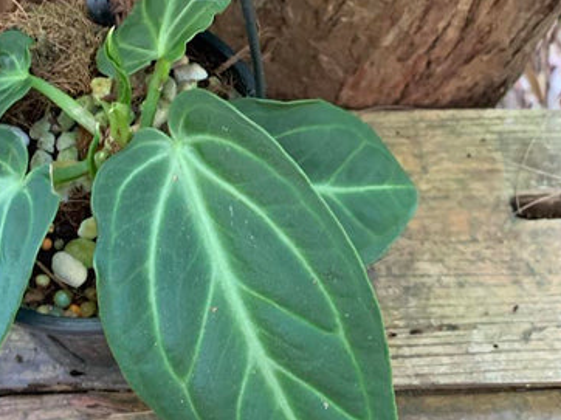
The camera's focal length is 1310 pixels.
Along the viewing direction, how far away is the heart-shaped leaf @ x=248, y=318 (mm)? 417 mm
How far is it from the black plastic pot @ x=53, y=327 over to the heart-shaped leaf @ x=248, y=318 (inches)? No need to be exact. 4 in
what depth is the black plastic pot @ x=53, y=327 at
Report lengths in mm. 474 mm
